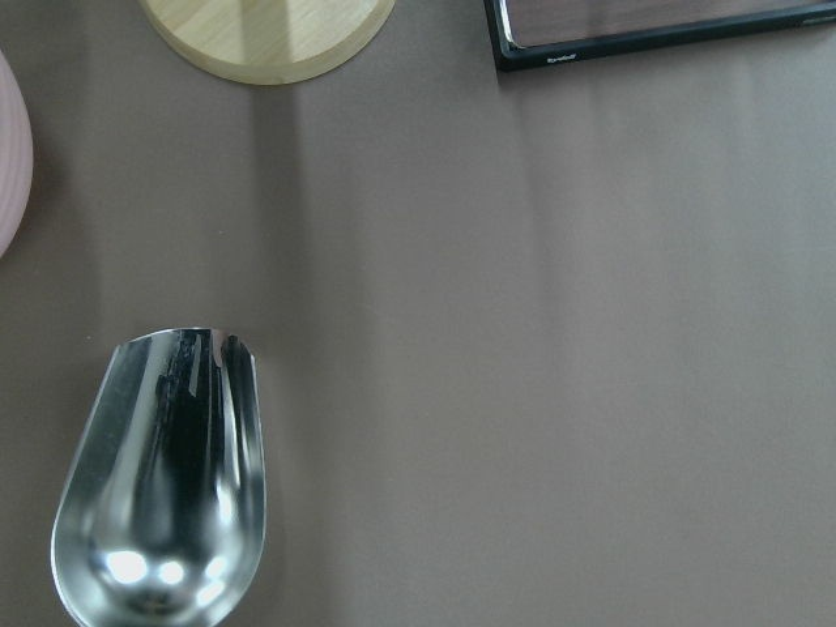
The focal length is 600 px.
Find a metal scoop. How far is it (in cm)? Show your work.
Location: (158, 532)
Edges: (68, 478), (263, 478)
Size in pixels = 263 - 68 = 195 px
Actual size ≈ 8.8 cm
Distance = focal length * actual size / size in pixels = 600 * 8.8 / 195 = 27.1 cm
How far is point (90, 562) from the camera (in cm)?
27.4
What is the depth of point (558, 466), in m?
0.32
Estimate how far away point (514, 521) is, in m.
0.32
